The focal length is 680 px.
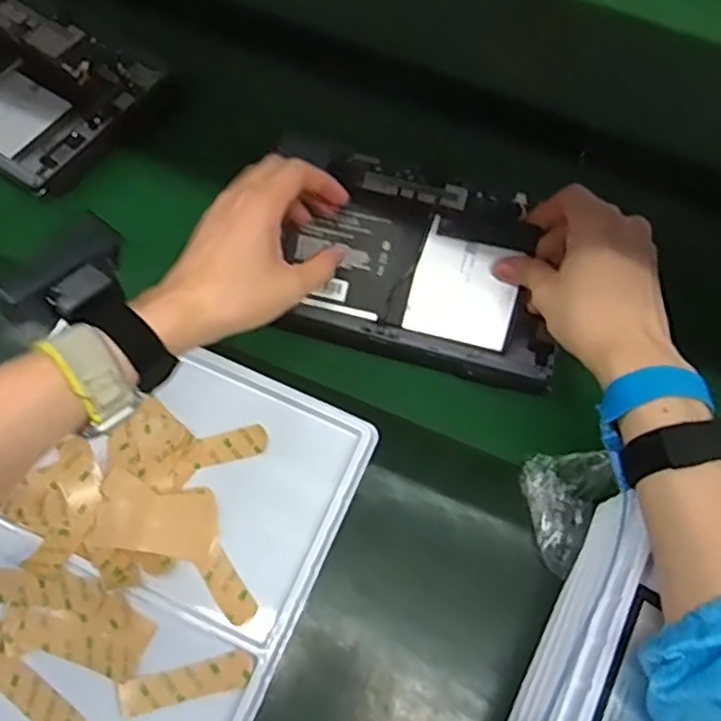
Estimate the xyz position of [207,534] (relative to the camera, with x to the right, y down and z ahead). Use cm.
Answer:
(-10.0, 11.4, 43.8)

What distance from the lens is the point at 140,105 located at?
56.8 cm

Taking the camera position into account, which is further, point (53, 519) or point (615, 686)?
point (53, 519)

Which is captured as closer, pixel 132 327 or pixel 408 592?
pixel 132 327

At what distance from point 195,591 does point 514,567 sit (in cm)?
21.0

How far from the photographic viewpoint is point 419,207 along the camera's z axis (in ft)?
1.633

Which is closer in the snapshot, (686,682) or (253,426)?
(686,682)

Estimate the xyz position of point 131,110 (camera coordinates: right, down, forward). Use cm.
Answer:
(-19.1, -20.9, 56.4)

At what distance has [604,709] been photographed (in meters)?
0.353

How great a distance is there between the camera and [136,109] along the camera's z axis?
0.566m

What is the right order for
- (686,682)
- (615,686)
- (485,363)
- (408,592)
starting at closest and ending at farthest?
1. (686,682)
2. (615,686)
3. (408,592)
4. (485,363)

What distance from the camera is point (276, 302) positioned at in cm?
40.3

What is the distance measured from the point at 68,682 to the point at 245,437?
0.182 meters

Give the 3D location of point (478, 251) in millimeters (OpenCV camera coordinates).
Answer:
(85, -78, 496)

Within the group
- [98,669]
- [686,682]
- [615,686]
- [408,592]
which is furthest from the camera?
[408,592]

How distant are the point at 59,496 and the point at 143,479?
2.10 inches

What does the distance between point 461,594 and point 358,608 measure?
0.069 meters

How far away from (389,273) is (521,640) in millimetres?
266

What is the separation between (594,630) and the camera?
1.223ft

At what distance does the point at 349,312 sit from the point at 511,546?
0.198 m

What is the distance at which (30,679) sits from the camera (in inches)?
15.61

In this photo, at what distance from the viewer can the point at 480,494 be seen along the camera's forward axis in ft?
1.544

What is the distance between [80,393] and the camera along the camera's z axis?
0.336 metres
